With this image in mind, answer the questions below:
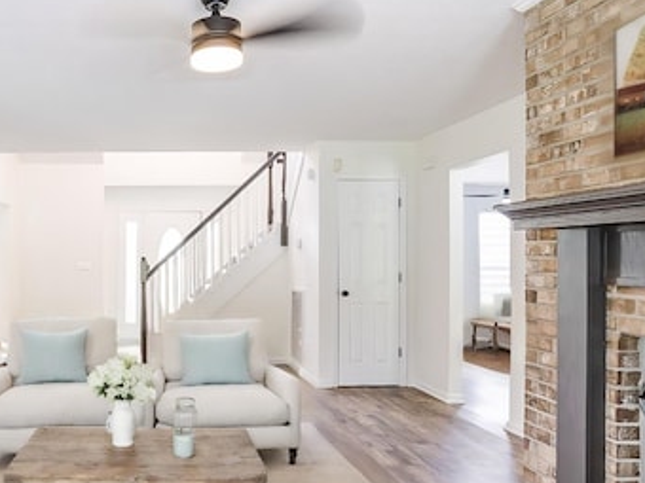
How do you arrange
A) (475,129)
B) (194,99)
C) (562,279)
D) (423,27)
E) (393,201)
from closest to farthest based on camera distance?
(562,279)
(423,27)
(194,99)
(475,129)
(393,201)

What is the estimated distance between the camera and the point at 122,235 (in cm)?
971

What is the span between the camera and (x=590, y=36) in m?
3.00

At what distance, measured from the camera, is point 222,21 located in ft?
9.45

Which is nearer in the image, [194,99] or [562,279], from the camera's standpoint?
[562,279]

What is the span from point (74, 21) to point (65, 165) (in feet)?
21.2

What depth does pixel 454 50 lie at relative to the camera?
13.1 feet

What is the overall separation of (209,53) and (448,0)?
1215mm

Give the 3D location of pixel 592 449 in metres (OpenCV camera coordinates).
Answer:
(1.12, 0.89, 2.81)

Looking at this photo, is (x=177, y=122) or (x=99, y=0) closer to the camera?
(x=99, y=0)

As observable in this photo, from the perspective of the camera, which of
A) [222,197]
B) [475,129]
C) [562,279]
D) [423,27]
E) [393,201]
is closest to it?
[562,279]

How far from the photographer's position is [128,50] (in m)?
3.63

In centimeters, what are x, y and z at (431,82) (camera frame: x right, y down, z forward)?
(72, -109, 463)

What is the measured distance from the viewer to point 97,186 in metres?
9.21

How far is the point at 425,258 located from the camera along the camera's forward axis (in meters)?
6.48

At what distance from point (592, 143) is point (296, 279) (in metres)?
4.94

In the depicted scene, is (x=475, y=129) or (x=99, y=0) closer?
(x=99, y=0)

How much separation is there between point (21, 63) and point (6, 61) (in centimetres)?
9

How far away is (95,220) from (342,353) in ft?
15.3

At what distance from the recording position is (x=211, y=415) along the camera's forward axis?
3732 millimetres

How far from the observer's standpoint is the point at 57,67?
3.87 meters

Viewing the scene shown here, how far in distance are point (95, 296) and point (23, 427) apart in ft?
19.0

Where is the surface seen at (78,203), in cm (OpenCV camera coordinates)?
(-368, -58, 913)
